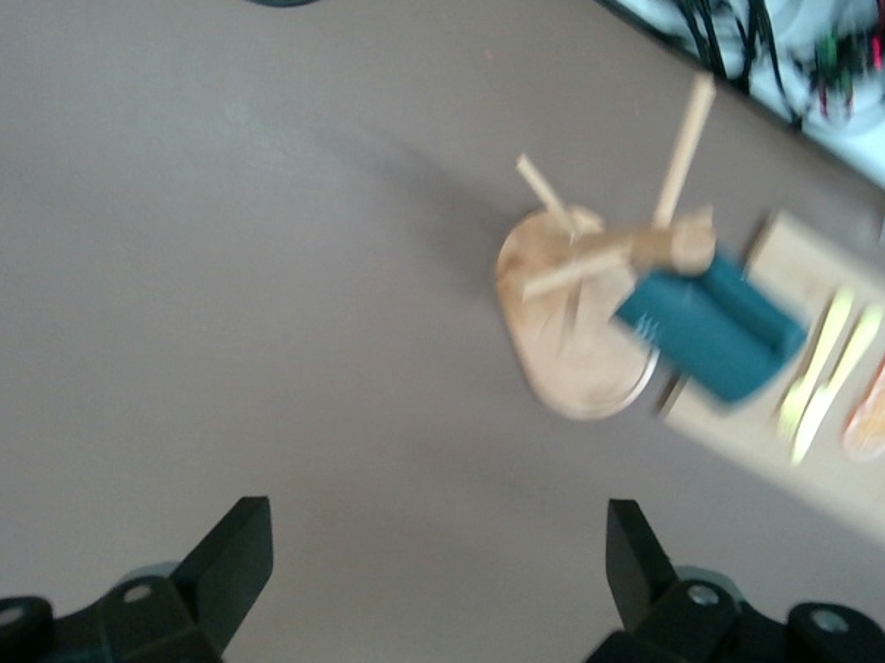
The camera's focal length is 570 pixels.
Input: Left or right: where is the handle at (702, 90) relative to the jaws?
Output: right
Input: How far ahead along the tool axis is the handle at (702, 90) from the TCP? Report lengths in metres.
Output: around 0.142 m
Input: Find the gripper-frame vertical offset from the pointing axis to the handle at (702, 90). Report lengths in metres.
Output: up 0.168 m
